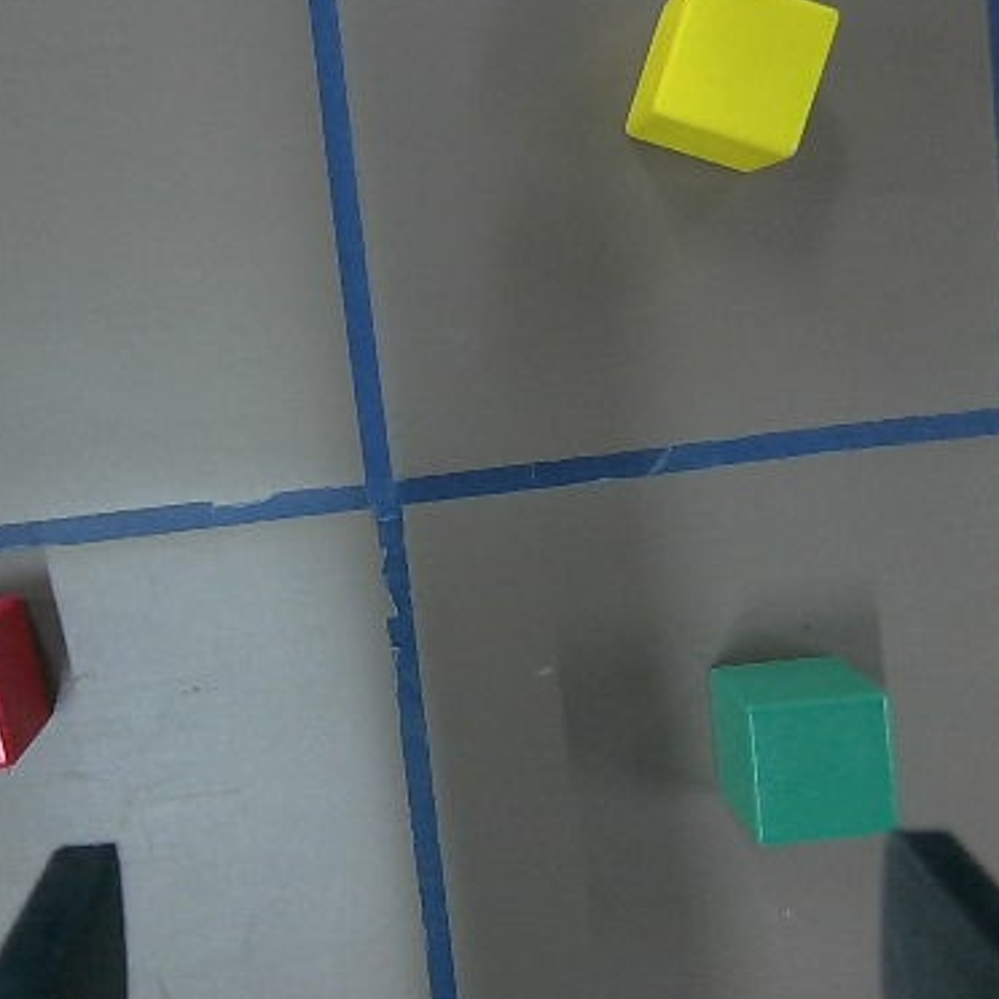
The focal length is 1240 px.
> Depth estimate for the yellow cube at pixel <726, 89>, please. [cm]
39.9 centimeters or so.
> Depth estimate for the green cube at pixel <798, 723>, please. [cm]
41.6 centimeters or so.
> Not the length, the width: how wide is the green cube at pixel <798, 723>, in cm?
roughly 6.0 centimeters
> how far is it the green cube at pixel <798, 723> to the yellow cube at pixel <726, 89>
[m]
0.210 meters or so.
